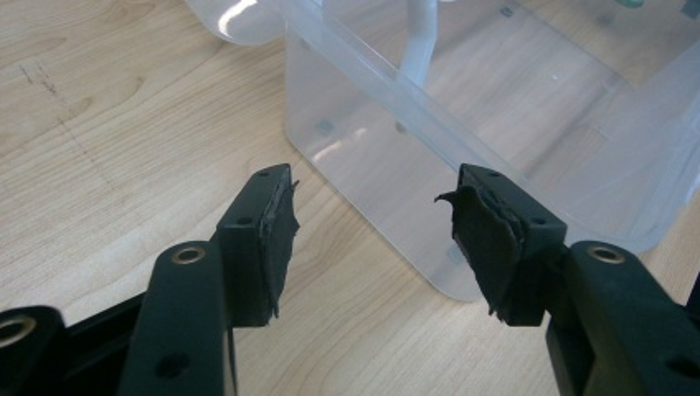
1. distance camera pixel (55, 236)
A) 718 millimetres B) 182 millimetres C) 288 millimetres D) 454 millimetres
B
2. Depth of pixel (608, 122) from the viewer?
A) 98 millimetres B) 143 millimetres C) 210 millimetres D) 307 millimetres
D
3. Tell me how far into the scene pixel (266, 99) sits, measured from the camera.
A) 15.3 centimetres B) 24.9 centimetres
B
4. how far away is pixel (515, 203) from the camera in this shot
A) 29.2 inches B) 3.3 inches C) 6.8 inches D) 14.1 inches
B
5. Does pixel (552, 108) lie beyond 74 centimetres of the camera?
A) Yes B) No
B
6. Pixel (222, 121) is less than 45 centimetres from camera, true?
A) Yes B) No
A
